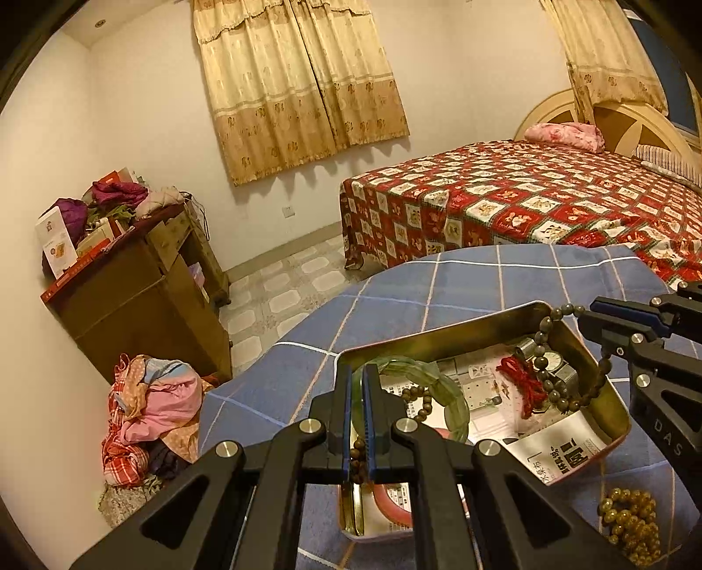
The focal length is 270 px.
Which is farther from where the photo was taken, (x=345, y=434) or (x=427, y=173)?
(x=427, y=173)

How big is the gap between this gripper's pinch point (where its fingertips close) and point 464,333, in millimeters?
136

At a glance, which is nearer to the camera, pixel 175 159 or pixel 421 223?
pixel 421 223

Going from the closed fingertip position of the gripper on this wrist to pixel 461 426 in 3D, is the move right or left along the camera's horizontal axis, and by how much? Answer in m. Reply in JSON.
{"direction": "right", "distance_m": 0.058}

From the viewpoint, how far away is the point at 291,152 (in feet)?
5.789

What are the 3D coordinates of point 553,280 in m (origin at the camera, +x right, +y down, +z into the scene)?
(0.263, -0.029, 0.284)

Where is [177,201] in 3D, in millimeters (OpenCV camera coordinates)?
(-949, -541, 1150)

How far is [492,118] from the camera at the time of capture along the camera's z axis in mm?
2011

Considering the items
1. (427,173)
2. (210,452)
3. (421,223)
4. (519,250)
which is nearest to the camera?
(210,452)

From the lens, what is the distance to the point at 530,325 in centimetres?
22.4

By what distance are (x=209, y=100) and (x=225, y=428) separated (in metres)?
2.174

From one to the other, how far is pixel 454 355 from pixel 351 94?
2217 mm

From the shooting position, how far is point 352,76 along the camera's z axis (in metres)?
1.590

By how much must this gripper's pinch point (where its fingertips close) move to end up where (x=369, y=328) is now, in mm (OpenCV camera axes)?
(18, -5, 172)

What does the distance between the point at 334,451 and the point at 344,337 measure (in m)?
0.229

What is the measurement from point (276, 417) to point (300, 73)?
7.350ft

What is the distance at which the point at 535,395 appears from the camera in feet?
0.571

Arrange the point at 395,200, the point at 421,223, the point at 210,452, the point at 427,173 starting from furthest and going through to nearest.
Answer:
1. the point at 427,173
2. the point at 395,200
3. the point at 421,223
4. the point at 210,452

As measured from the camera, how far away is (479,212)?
549mm

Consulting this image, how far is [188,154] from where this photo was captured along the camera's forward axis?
149.0 cm

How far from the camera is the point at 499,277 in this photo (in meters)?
0.320

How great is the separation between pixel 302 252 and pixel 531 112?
247.3 centimetres

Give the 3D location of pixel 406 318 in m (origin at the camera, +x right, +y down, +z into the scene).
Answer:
(0.060, 0.019, 0.304)

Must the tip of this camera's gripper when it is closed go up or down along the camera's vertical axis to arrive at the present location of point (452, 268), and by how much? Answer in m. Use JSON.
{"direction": "up", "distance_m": 0.082}

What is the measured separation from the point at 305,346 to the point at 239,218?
1.950 metres

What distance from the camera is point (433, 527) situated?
39 millimetres

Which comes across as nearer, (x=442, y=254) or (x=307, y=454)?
(x=307, y=454)
